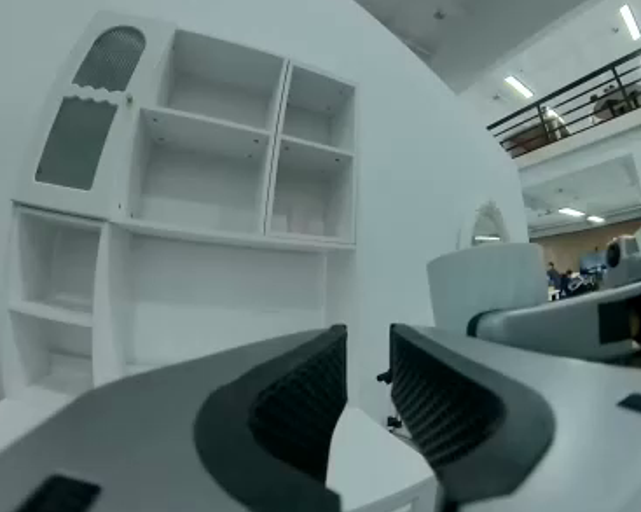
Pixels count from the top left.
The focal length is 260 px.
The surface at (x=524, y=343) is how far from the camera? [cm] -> 10.7
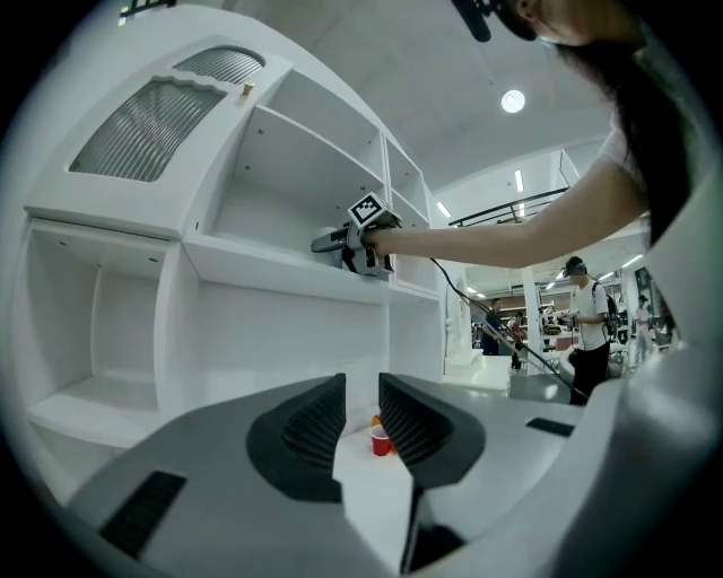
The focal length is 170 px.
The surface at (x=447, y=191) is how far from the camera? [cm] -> 442.5
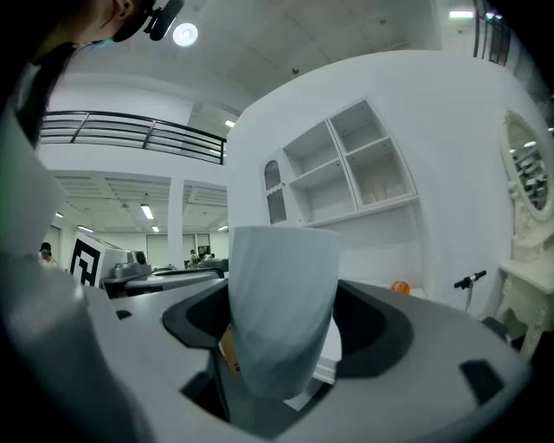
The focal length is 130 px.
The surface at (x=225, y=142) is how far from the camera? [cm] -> 273.8
